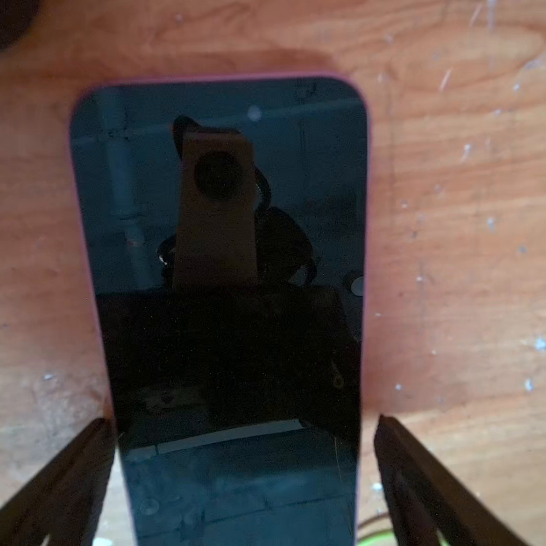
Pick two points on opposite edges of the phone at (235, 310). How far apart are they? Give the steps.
Actual size ≈ 7.3 cm
Opposite edges: (97, 310), (362, 310)
Apparent size = 362 - 97 = 265 px
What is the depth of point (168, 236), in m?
0.079
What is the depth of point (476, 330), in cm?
10.0
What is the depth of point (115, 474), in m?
0.095
